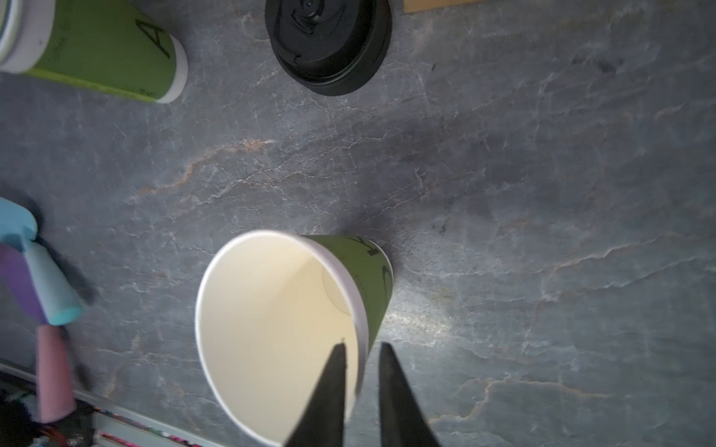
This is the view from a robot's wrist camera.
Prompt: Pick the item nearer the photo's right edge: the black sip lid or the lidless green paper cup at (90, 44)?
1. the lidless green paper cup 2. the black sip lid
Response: 2.

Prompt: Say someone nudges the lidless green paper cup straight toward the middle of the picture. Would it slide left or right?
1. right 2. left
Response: 1.

